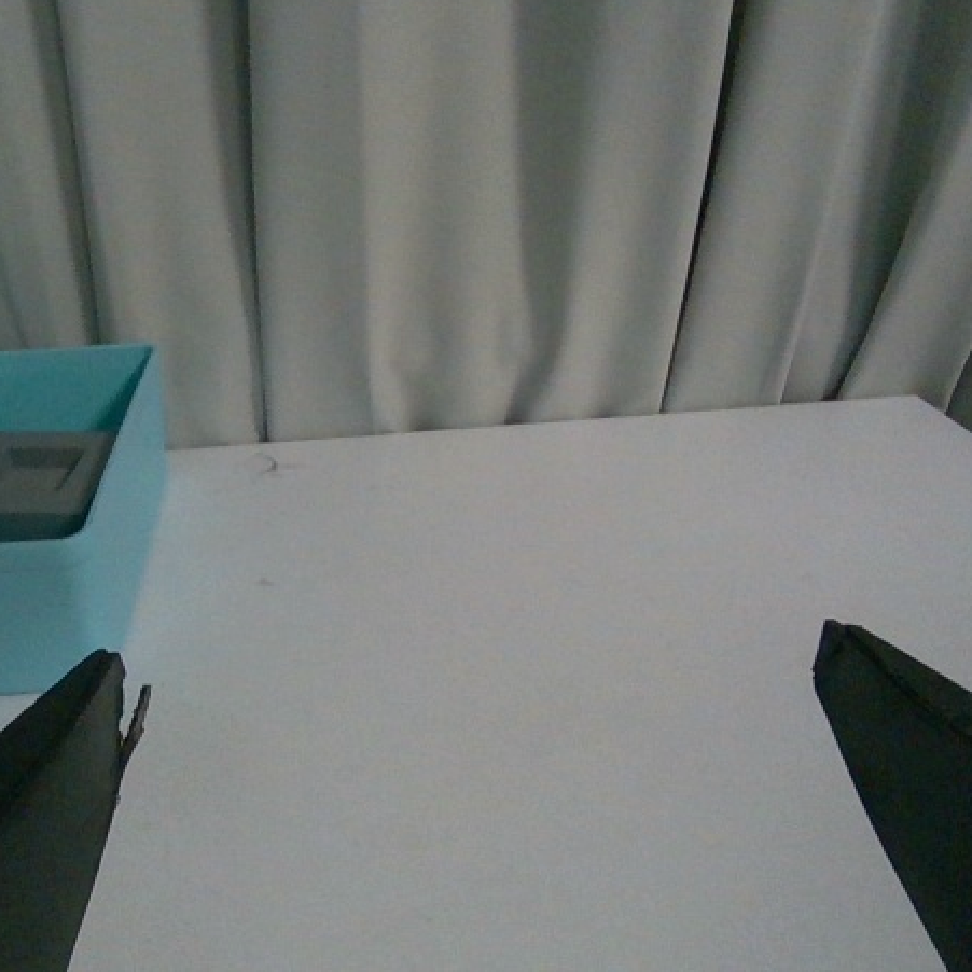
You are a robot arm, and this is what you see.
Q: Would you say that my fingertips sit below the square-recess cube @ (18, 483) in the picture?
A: yes
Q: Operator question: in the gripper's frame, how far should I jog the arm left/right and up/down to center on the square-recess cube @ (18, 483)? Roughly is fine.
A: 21 cm to the left, 19 cm down
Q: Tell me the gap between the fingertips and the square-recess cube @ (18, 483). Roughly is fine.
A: 44 cm
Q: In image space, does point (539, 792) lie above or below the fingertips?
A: below
